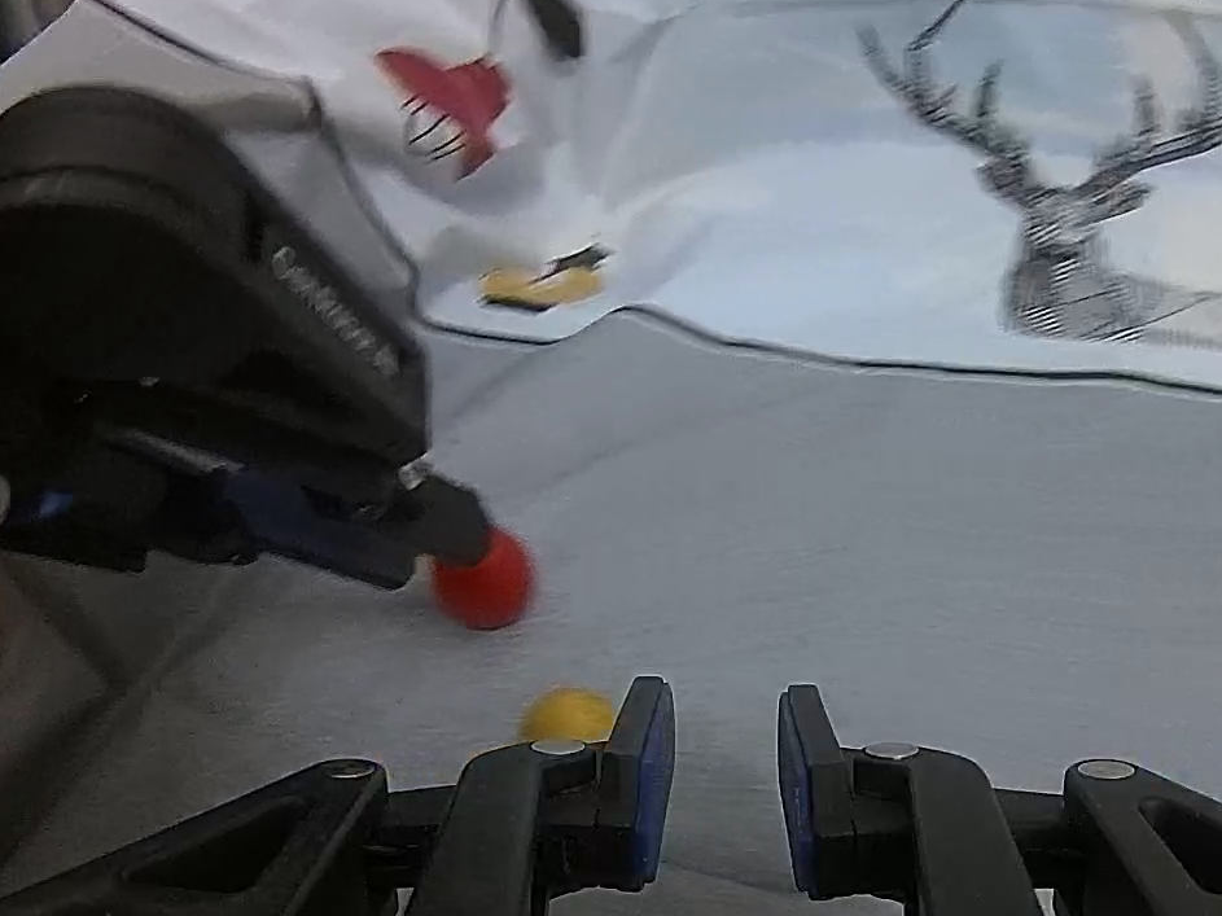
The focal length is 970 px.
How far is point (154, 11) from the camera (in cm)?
30.3
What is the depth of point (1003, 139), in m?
0.438
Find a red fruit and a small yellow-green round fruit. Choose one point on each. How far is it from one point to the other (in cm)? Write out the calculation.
Red fruit: at (487, 595), depth ≈ 27.2 cm
Small yellow-green round fruit: at (566, 711), depth ≈ 23.1 cm
Offset in the image plane ≈ 3.8 cm
Depth offset = 27.2 − 23.1 = 4.1 cm
Straight-line distance = √(offset in the image plane² + depth offset²) = √(3.8² + 4.1²) = 5.6 cm
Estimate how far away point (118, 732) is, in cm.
25.8
